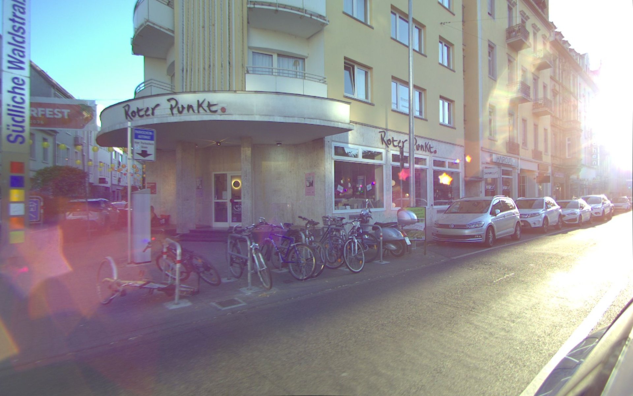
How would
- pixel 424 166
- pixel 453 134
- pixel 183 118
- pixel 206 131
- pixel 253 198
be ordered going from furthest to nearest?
pixel 453 134 > pixel 424 166 > pixel 253 198 > pixel 206 131 > pixel 183 118

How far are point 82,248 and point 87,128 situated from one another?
8.99 metres

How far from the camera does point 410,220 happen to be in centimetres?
798

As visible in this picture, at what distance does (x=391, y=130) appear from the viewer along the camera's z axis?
14547mm

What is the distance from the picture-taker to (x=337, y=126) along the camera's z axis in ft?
34.1

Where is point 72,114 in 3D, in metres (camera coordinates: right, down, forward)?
(-11.81, -3.79, 16.10)

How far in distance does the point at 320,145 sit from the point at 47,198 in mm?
9655

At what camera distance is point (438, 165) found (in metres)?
17.2

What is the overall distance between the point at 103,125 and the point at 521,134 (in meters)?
27.4

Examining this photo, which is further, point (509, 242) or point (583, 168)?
point (583, 168)

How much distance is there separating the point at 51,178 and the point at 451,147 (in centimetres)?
1803

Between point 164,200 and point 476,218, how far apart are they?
40.7 feet

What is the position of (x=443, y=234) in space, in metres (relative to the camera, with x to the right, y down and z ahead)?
(4.32, 1.26, 10.75)

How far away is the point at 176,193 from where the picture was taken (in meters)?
12.2

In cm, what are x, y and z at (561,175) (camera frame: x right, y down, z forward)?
(2459, -179, 3233)

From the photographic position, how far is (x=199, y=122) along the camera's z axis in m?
9.78

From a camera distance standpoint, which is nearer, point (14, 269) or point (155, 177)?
point (14, 269)

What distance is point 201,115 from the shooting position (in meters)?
9.28

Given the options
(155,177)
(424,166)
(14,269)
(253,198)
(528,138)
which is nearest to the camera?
(14,269)

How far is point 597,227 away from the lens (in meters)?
15.9

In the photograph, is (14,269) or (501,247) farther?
(501,247)

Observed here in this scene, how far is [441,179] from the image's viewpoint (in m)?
20.0

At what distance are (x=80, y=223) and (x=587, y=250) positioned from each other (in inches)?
697
